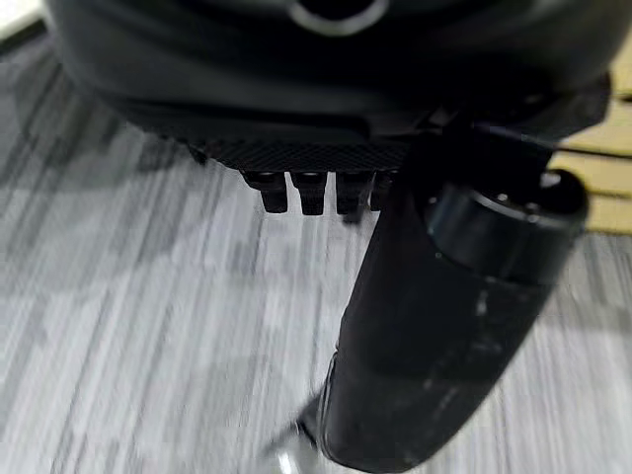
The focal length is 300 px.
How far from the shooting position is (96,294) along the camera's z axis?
635 millimetres

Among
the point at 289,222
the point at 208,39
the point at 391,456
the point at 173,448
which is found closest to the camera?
the point at 208,39

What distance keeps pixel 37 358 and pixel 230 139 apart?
0.777m

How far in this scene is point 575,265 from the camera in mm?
741

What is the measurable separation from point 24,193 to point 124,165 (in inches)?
9.88

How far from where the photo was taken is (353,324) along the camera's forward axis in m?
0.069

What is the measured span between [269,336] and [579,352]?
0.659 metres

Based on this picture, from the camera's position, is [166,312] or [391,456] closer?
[391,456]

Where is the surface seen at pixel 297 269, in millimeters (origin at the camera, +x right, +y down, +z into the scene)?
(-81, 48, 697)

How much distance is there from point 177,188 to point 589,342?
104.8cm

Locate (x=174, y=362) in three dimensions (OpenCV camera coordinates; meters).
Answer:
(-0.308, 0.222, 0.582)

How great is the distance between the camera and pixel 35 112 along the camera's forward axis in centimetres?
87.9

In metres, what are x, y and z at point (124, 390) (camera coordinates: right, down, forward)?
(-0.385, 0.263, 0.553)

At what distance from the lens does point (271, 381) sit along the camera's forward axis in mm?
575

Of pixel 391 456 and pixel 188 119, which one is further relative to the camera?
pixel 391 456

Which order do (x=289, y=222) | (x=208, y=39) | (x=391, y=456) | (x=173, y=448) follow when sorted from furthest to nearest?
(x=289, y=222)
(x=173, y=448)
(x=391, y=456)
(x=208, y=39)

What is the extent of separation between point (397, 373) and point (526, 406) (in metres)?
0.696

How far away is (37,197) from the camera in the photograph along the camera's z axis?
2.488ft

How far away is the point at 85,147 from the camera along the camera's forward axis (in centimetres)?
84.8

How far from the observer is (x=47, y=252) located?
67.7 cm

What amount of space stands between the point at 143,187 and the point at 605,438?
1172 millimetres

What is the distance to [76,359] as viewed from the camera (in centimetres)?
57.0

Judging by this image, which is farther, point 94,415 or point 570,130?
point 94,415
